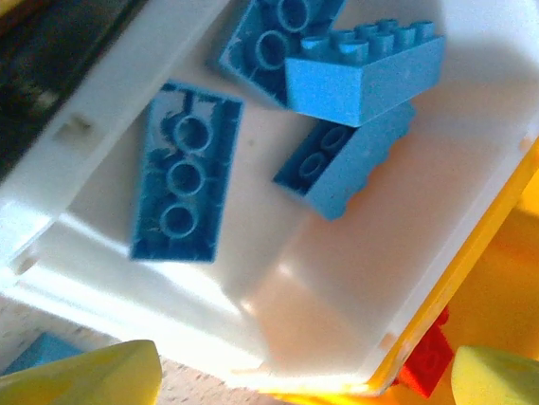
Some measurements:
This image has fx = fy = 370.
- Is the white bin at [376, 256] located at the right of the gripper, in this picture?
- yes
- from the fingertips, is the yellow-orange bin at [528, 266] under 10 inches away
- yes
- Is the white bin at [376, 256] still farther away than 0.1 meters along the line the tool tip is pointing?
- no
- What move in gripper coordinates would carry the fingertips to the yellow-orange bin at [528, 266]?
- right by 5.4 inches, then down by 2.0 inches, then forward by 4.9 inches
